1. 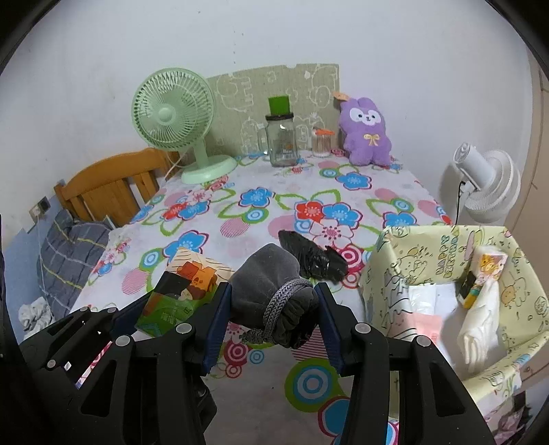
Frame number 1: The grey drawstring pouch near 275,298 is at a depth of 102 mm.
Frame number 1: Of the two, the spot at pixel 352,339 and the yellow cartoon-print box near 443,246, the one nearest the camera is the spot at pixel 352,339.
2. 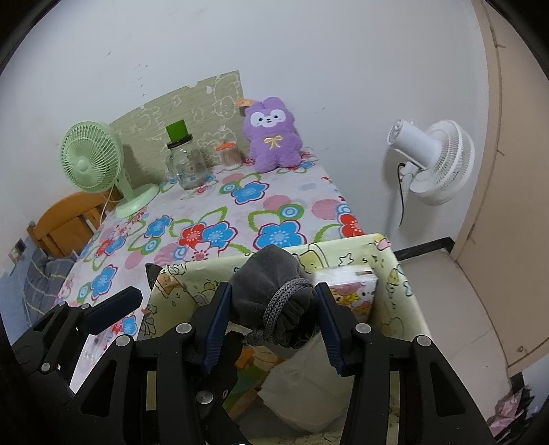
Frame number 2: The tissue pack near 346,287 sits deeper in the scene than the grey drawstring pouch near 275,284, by 36 mm.
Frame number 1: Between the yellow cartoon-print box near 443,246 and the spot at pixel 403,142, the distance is 587 mm.
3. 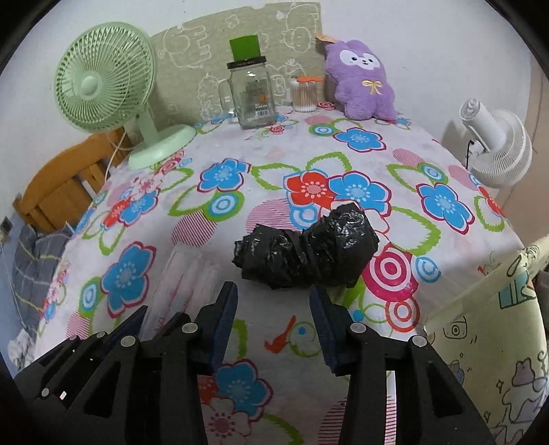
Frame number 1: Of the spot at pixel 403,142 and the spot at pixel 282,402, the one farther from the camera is the spot at pixel 403,142.
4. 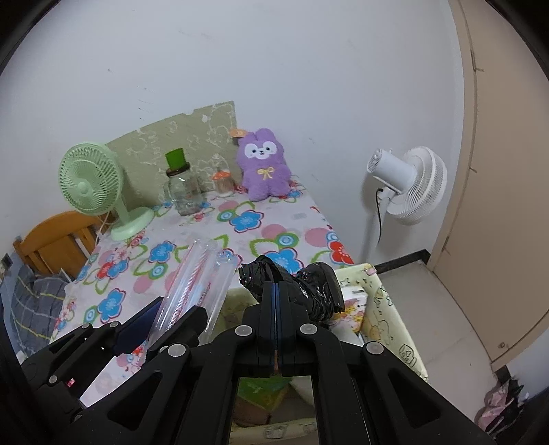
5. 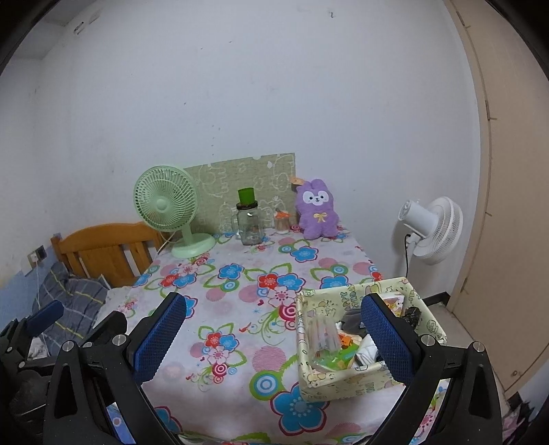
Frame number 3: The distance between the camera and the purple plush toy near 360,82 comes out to 304 mm.
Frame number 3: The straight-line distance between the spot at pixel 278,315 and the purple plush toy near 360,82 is 421 mm.
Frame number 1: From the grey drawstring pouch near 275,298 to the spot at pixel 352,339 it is 44 mm.
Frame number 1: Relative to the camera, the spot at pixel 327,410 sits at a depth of 137 mm.
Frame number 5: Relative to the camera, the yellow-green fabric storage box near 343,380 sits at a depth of 182 mm.
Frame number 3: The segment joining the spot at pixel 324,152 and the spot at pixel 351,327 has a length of 255 mm.
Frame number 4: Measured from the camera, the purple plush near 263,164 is 551 mm away.
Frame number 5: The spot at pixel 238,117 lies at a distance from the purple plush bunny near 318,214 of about 450 mm.
